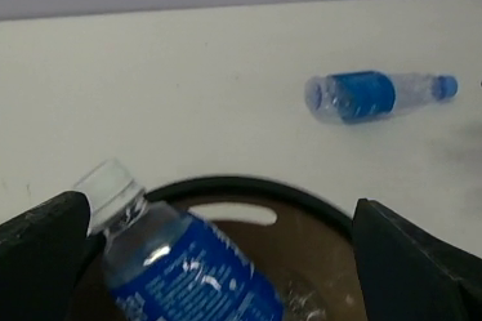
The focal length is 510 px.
(1) In this image, would the cap at <107, 184> be right or left of the bottle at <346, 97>?
Solution: left
(2) Does the bottle measure narrower than 9 centimetres? Reply YES or NO.
Solution: YES.
(3) in the photo, does the cap at <107, 184> have to go down or up to get to the bottle?
Solution: up
(4) Looking at the cap at <107, 184>, would the bottle have to come closer to the camera or go farther from it to end up there?
Solution: closer
